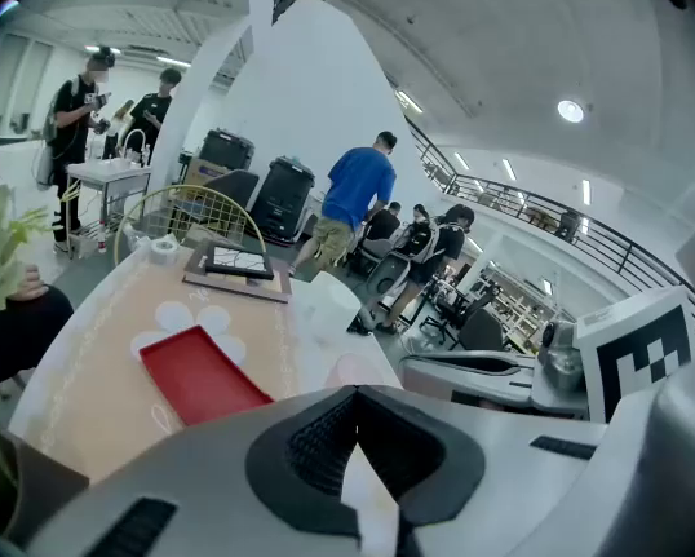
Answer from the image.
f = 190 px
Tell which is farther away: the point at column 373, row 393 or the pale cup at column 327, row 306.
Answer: Probably the pale cup at column 327, row 306.
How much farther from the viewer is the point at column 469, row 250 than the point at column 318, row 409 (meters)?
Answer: 4.180 meters, approximately.
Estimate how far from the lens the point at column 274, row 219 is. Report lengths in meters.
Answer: The depth is 2.395 meters.
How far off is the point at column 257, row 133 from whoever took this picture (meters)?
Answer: Approximately 2.115 meters.
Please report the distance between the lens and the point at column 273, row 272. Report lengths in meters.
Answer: The point at column 273, row 272 sits about 0.456 meters away.
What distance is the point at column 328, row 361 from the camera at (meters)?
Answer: It's about 0.365 meters away.
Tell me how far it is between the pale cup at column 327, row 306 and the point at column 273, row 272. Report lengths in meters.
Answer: 0.172 meters
